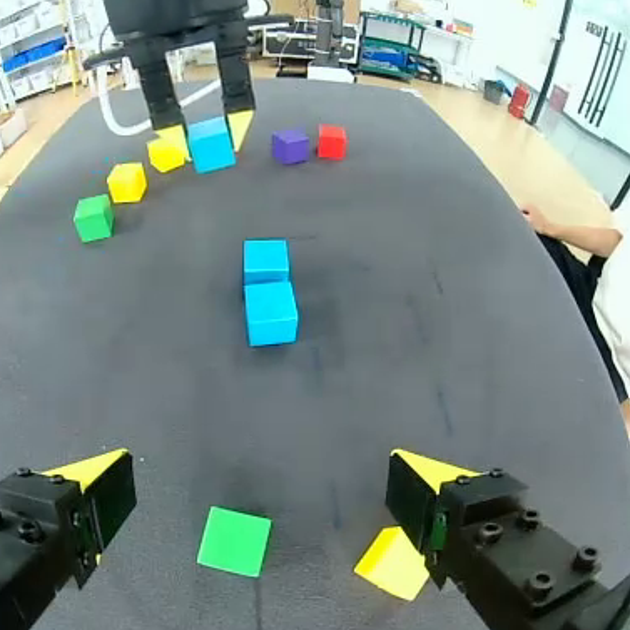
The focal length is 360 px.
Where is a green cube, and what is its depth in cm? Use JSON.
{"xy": [234, 537], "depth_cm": 14.3}
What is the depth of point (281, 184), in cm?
34.0
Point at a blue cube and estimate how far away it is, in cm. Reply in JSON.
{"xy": [271, 311], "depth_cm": 21.6}
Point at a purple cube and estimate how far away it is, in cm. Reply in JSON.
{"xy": [289, 142], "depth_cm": 34.0}
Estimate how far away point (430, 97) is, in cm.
267.1
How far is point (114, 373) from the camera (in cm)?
22.0
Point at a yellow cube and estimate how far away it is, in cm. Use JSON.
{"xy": [126, 181], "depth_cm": 30.4}
